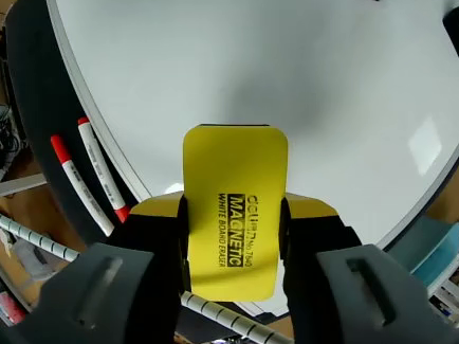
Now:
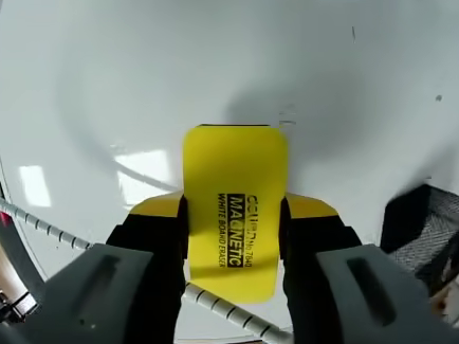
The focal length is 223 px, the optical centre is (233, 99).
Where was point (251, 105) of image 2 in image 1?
out of view
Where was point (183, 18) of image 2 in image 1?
out of view
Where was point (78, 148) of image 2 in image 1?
[250, 45]
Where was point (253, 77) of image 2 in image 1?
out of view
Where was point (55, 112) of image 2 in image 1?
[207, 29]
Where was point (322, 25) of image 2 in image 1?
out of view
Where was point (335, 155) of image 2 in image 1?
out of view
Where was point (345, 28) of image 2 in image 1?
out of view
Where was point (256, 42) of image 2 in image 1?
out of view
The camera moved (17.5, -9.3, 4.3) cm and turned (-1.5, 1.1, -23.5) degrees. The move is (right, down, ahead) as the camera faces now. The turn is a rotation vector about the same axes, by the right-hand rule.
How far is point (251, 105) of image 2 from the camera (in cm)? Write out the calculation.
Match in image 1: out of view, so can't triangulate
Depth by eye ≈ 17.2 cm
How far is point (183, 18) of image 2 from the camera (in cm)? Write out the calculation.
Match in image 1: out of view, so can't triangulate
Depth by eye ≈ 17.5 cm
